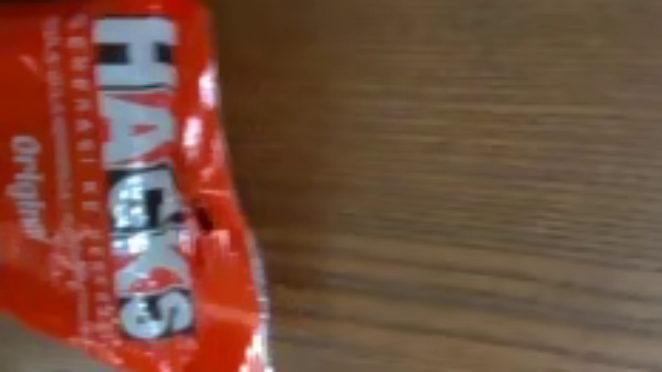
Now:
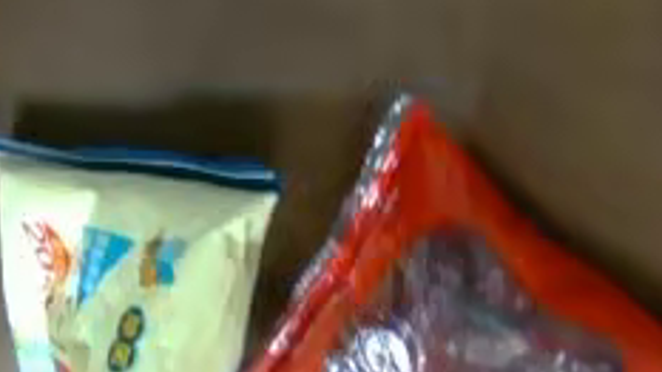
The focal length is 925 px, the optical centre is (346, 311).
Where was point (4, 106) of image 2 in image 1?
out of view
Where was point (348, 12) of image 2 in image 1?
out of view
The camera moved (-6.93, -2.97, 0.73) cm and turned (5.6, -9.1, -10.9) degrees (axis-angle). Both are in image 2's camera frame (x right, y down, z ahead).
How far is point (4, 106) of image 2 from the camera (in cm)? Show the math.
Same point in image 1: out of view, so can't triangulate
Depth by eye ~ 34.4 cm
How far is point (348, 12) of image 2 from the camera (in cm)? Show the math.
Same point in image 1: out of view, so can't triangulate
Depth by eye ~ 26.5 cm
